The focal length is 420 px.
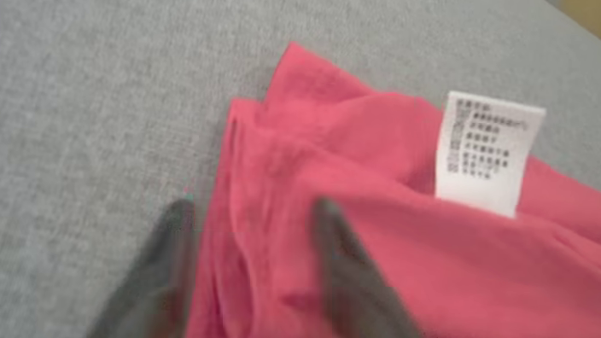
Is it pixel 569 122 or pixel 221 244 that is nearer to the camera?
pixel 221 244

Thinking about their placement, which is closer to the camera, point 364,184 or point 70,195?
point 70,195

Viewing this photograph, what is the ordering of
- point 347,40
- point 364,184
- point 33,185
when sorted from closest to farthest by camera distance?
1. point 33,185
2. point 364,184
3. point 347,40

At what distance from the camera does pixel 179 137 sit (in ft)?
0.35

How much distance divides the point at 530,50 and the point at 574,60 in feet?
0.20

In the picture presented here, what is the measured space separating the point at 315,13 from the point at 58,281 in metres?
0.13

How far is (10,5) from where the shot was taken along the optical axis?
99 mm

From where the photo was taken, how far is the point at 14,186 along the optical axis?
0.271 ft

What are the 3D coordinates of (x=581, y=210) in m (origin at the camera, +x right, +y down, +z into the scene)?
(0.107, 0.016, 0.169)

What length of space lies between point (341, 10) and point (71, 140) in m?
0.12

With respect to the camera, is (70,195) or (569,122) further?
(569,122)

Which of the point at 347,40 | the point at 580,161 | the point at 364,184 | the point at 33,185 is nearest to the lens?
the point at 33,185

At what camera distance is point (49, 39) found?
0.10 meters

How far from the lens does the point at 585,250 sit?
0.14 m

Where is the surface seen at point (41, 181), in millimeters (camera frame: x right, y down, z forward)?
(-57, 3, 86)

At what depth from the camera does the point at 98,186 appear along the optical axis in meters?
0.09

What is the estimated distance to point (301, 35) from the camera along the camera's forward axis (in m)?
0.15

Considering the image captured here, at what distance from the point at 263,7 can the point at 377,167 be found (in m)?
0.07

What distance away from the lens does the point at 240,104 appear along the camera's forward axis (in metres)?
0.11

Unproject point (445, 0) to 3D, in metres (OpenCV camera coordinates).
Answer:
(0.076, -0.089, 0.229)

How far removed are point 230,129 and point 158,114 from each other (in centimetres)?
2.0

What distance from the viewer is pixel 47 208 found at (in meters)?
0.09

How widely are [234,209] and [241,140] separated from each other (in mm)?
19
